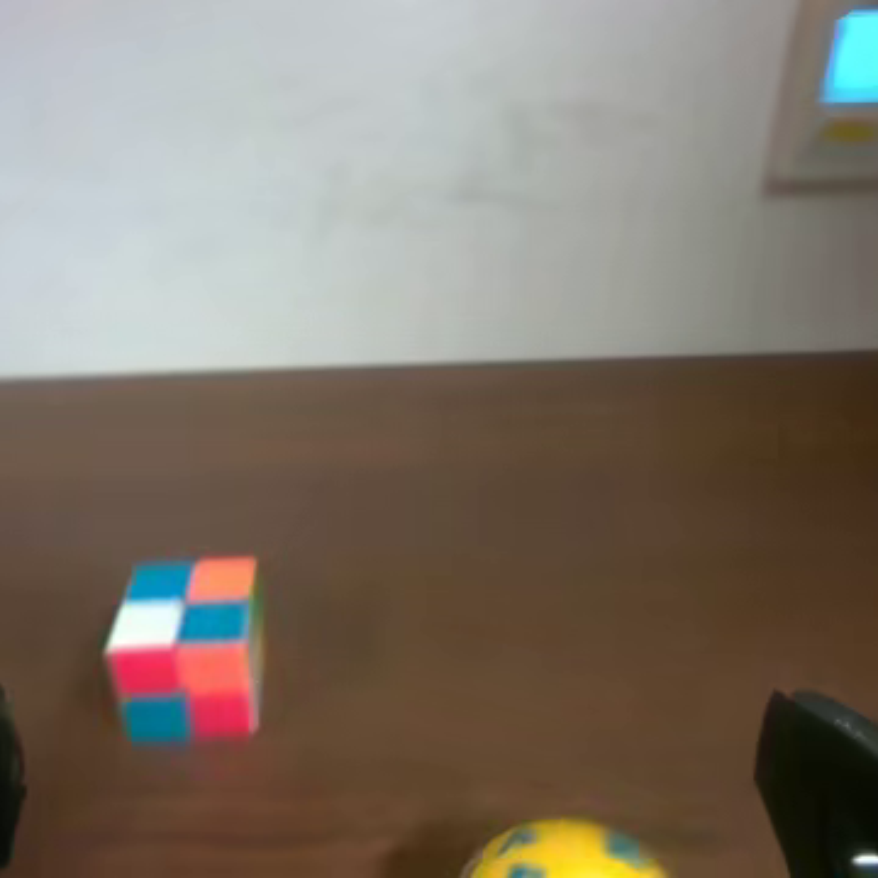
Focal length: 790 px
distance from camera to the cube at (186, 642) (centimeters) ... 28.6
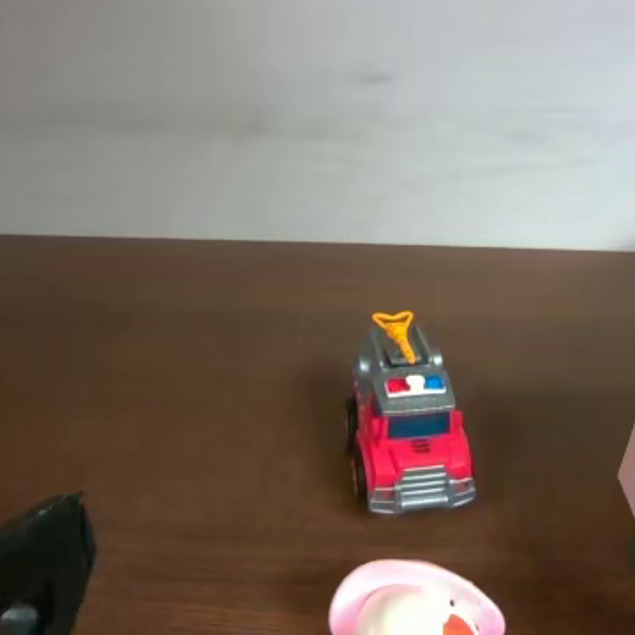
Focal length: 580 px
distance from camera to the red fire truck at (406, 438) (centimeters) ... 29.8
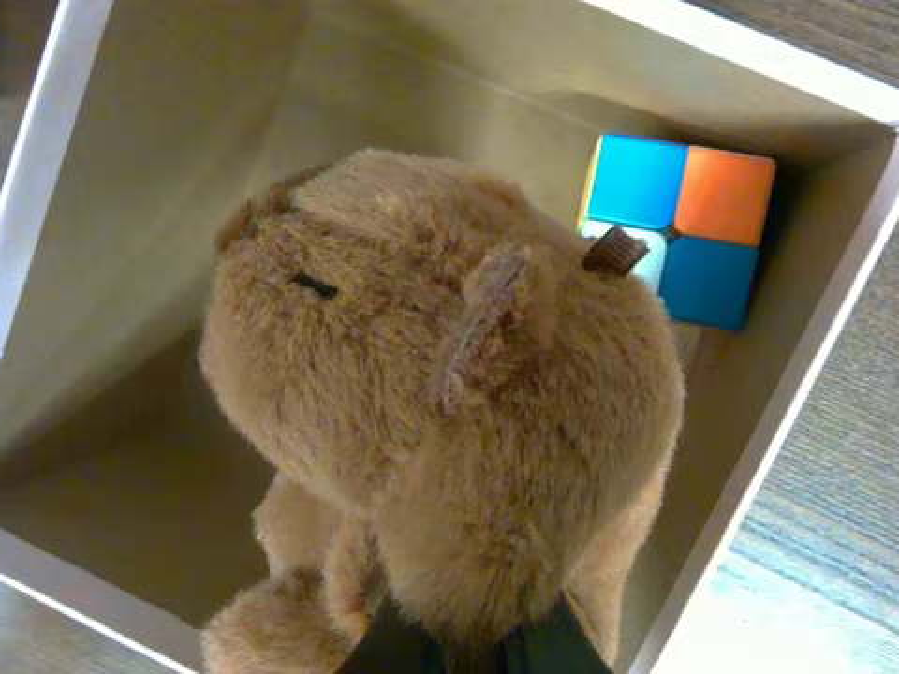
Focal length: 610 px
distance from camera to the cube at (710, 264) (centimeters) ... 17.4
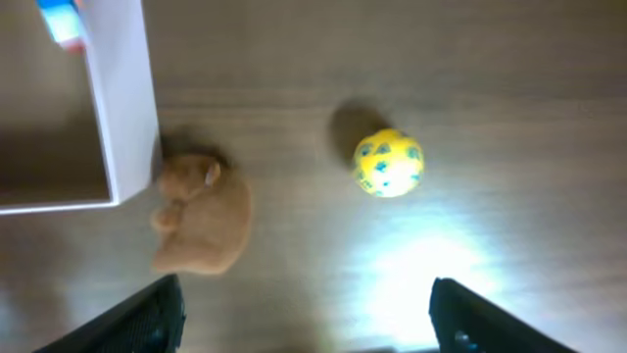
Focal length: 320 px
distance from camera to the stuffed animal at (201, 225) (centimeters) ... 27.1
